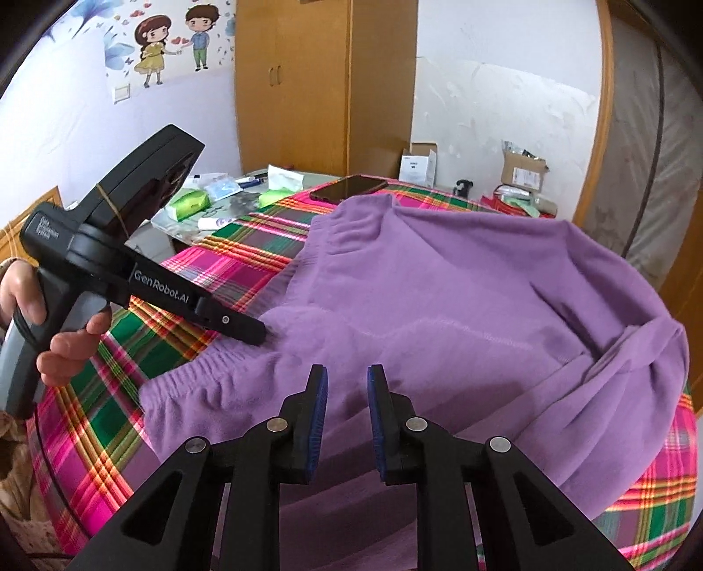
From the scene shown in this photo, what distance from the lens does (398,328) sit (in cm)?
19.9

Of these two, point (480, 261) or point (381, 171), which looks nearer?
point (480, 261)

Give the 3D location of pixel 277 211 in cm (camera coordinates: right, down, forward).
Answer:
(-11.5, -13.9, 39.2)

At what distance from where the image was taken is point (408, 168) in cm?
126.9

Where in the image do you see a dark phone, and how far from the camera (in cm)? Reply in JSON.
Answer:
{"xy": [349, 188], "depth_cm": 46.5}

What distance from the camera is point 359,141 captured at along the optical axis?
990 millimetres

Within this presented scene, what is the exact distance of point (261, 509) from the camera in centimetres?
4.4

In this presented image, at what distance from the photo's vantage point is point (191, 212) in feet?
2.34

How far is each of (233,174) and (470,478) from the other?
177.3 centimetres

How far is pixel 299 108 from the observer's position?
3.111 feet

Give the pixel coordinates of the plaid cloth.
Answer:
[110,395]

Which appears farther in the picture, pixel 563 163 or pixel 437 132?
pixel 437 132

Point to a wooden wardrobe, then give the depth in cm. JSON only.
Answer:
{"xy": [308, 88], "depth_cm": 86.2}

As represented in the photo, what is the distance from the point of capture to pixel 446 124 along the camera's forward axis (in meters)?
1.13

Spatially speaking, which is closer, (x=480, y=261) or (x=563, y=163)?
(x=480, y=261)

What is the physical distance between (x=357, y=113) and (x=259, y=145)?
0.62 m

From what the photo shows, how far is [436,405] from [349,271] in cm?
15.2

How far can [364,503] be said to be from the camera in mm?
102

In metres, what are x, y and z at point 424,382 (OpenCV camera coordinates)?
(0.044, 0.049, 0.155)

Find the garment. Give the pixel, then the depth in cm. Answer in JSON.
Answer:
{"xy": [462, 286], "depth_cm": 24.9}
